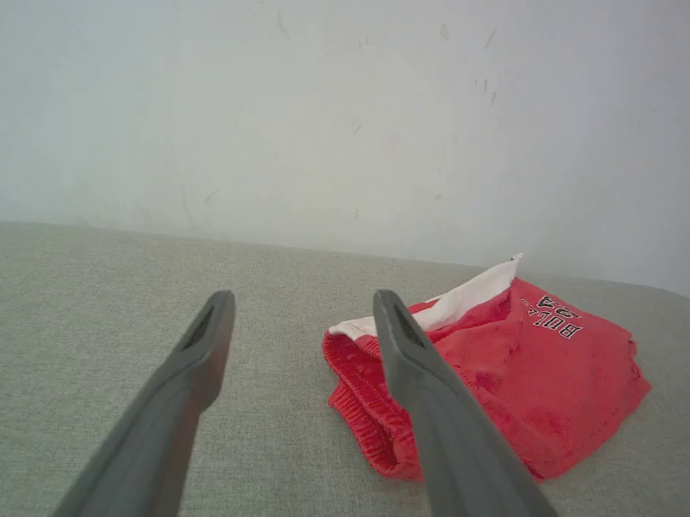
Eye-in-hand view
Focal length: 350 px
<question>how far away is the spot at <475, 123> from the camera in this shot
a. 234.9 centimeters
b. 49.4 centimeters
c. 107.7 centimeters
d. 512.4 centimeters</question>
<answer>b.</answer>
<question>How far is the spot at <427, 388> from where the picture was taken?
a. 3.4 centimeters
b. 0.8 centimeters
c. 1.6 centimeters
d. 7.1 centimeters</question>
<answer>d.</answer>
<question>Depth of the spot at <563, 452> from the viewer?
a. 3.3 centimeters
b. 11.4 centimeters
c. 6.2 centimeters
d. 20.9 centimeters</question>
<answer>d.</answer>
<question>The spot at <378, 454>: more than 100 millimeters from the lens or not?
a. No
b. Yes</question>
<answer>b.</answer>
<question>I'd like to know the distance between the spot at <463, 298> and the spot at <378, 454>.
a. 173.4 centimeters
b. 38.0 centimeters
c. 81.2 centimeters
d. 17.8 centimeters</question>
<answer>d.</answer>
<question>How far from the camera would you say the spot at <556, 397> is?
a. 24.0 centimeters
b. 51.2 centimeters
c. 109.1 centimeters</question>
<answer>a.</answer>
